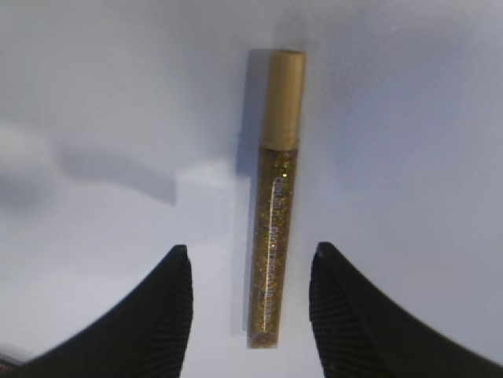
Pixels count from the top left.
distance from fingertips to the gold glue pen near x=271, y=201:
28 millimeters
